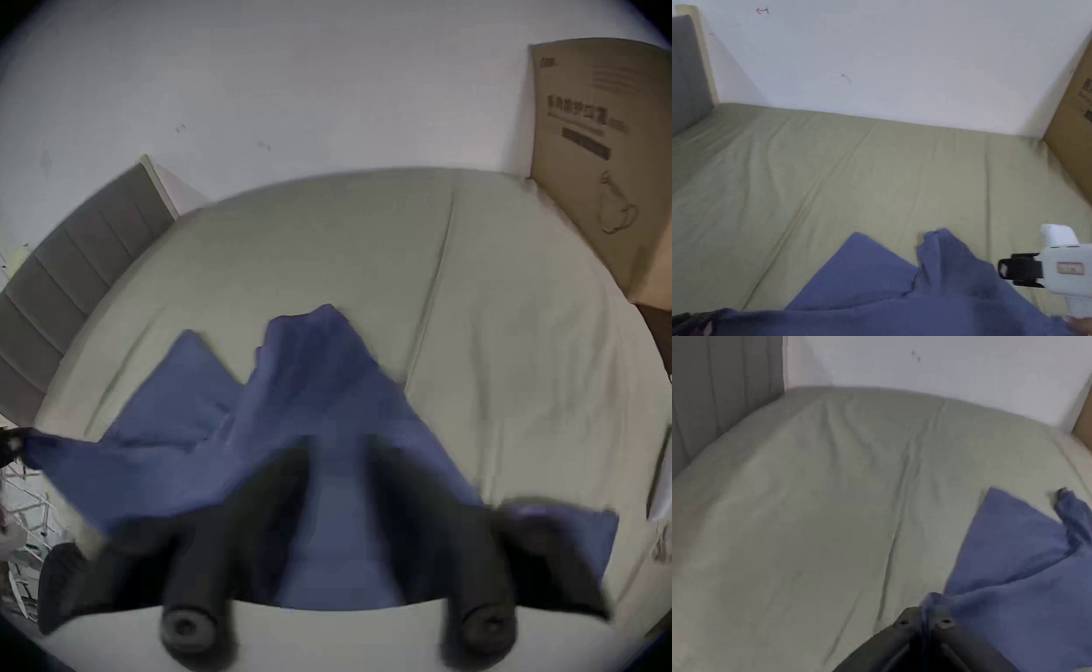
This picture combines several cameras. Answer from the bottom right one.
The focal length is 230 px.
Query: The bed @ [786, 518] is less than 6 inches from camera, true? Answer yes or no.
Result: No
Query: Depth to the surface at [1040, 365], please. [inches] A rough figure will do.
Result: ~30 inches
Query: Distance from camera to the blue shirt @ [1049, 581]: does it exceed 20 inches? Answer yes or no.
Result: No
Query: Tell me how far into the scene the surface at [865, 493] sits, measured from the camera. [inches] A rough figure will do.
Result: ~15 inches
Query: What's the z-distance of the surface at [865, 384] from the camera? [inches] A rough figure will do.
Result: ~38 inches
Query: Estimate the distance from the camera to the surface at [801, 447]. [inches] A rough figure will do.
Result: ~19 inches
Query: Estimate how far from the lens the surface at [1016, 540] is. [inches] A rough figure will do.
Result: ~12 inches
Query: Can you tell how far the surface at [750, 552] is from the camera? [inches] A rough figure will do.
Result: ~11 inches
